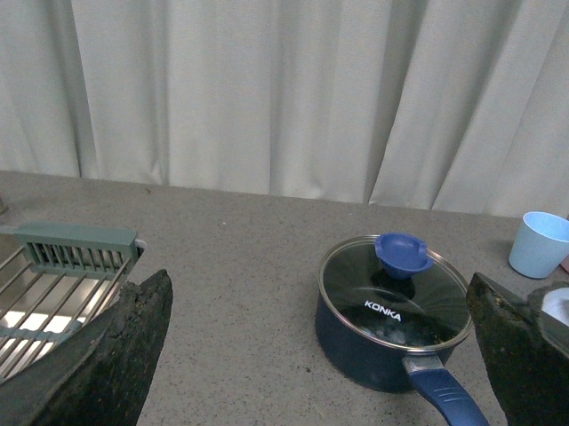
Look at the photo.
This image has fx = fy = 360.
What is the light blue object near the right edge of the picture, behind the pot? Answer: A small cup
camera to the pot at (x=356, y=351) distance pls Answer: 0.352 meters
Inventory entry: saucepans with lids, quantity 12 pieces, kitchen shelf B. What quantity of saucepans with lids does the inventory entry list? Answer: The entry lists 12 pieces.
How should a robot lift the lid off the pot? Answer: Grip the blue knob and lift straight up
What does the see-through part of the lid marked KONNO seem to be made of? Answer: Dark tinted glass
